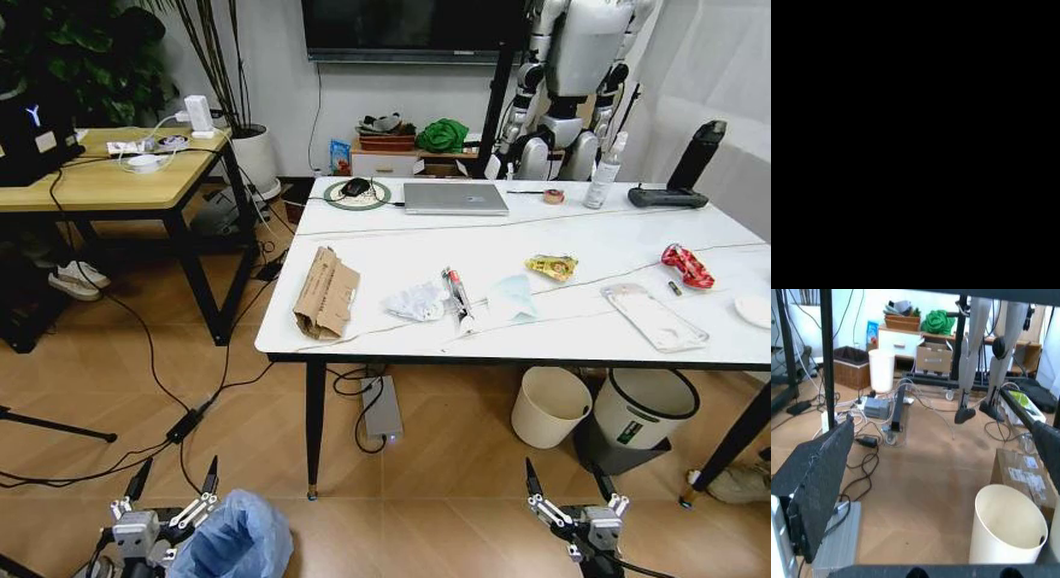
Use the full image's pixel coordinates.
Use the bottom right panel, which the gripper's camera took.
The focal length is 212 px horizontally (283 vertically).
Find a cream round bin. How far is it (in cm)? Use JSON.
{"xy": [1007, 532], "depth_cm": 79.1}
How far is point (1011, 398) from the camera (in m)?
1.832
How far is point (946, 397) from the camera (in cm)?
204.2
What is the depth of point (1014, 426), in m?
1.757
